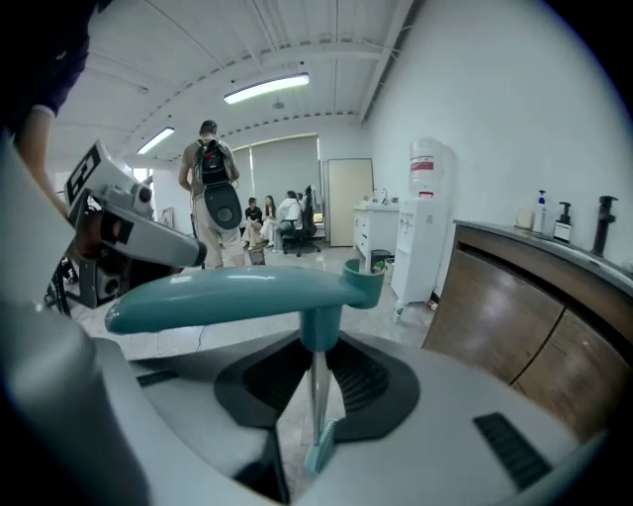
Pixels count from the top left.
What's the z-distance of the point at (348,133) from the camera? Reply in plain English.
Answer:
The point at (348,133) sits about 2.8 m away.
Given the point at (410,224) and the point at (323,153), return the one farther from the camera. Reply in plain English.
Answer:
Probably the point at (323,153).
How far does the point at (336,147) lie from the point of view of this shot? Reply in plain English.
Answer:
Depth: 2.9 m.
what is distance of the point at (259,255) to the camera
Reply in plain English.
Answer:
Maybe 2.1 m.
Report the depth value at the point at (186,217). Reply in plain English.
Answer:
Somewhere near 3.6 m.
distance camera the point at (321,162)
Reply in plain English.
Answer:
It's about 3.1 m away.
